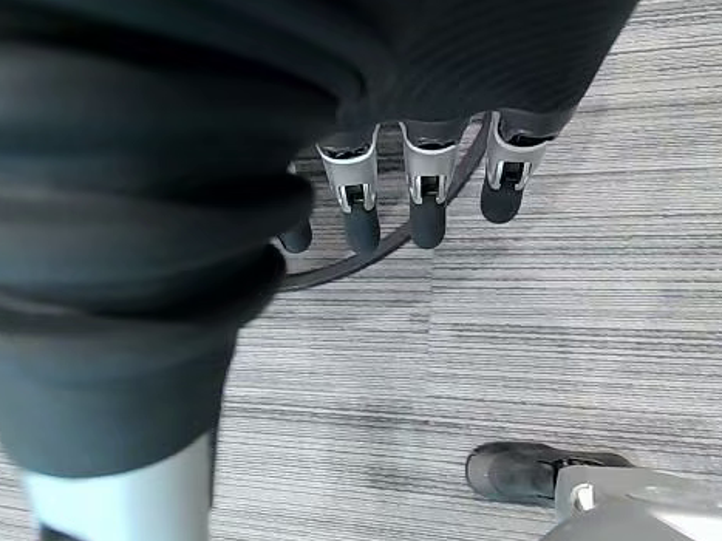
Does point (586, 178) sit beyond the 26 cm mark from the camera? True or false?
True
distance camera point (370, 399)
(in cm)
59.1 cm
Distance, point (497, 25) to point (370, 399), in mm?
554 mm
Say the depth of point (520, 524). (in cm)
52.4 cm
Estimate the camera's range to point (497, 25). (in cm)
7.1 cm
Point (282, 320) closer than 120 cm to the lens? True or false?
True
